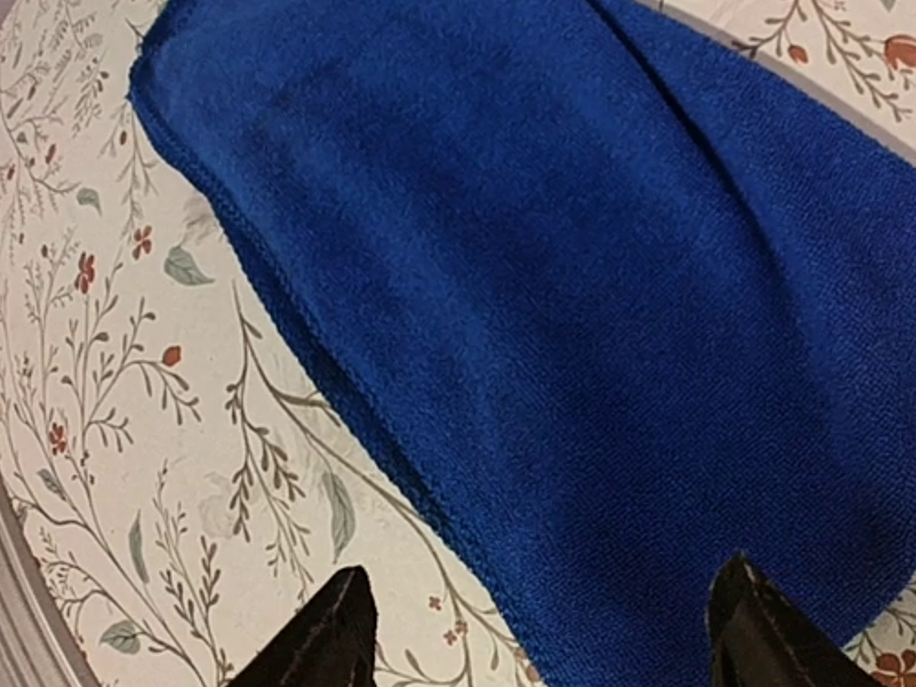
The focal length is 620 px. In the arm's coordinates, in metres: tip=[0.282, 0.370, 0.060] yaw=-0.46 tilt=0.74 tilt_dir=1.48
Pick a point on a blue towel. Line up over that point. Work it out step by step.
Blue towel: pixel (587, 243)
Spot straight below the gripper: (598, 551)
Offset right in the image ≈ -0.001 m
Offset up in the image ≈ 0.071 m
Image right, in the arm's axes = (cos(yaw), sin(yaw)) = (cos(-0.46), sin(-0.46)) = (0.896, -0.444)
Image up, in the arm's axes = (-sin(yaw), cos(yaw)) = (0.444, 0.896)
Move = offset right × image right + offset up × image up = -0.001 × (0.896, -0.444) + 0.071 × (0.444, 0.896) = (0.031, 0.064) m
Target = tip + move = (0.282, 0.370) + (0.031, 0.064) = (0.313, 0.434) m
Length of the move = √(0.031² + 0.064²) = 0.071 m
Lined up before the move (within 0.02 m)? 0.071 ≥ 0.02, so no
